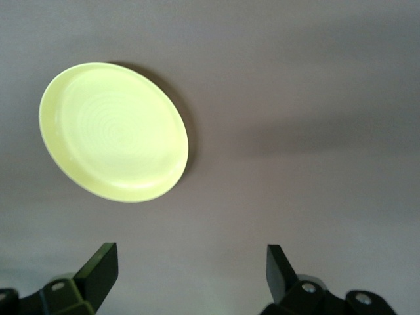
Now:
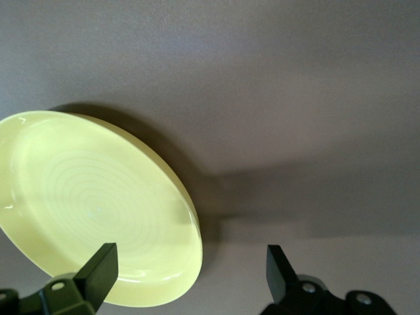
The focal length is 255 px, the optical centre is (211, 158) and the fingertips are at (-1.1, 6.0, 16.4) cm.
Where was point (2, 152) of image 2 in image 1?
[57, 89]
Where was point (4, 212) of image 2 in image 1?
[47, 131]
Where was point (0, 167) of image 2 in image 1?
[53, 100]
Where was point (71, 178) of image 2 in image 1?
[103, 110]
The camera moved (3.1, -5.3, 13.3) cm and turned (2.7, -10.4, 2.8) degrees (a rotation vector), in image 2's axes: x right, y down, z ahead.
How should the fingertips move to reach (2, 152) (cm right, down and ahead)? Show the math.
In image 1: (57, 89)
Lens distortion: small
With the camera's turn undone = (57, 89) rotated by (-2.7, 10.4, -2.8) degrees = (113, 113)
Shift in x = 113 - 2 = 111 px
Pixels from centre = 113 - 211 = -98 px
Depth = (focal length · move right - pixels from centre · move ahead) / shift = (255 · 3.1 - (-98) · 13.3) / 111 = (790.5 - (-1303.4)) / 111 = 2093.9 / 111 = 18.9 cm
Right of the camera ≈ -15.8 cm
Down from the camera ≈ -0.4 cm
Offset = (right, down, depth) - fingertips = (-15.8, -0.4, 18.9) - (-1.1, 6.0, 16.4) = (-14.7, -6.4, 2.5) cm
Between the fingers? no
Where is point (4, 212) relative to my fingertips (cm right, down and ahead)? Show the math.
In image 1: (47, 131)
Lens distortion: small
With the camera's turn undone = (47, 131) rotated by (-2.7, 10.4, -2.8) degrees = (106, 151)
Shift in x = 106 - 4 = 102 px
Pixels from centre = 106 - 211 = -105 px
Depth = (focal length · move right - pixels from centre · move ahead) / shift = (255 · 3.1 - (-105) · 13.3) / 102 = (790.5 - (-1396.5)) / 102 = 2187 / 102 = 21.4 cm
Right of the camera ≈ -17.6 cm
Down from the camera ≈ 4.6 cm
Offset = (right, down, depth) - fingertips = (-17.6, 4.6, 21.4) - (-1.1, 6.0, 16.4) = (-16.5, -1.4, 5.0) cm
Between the fingers? no
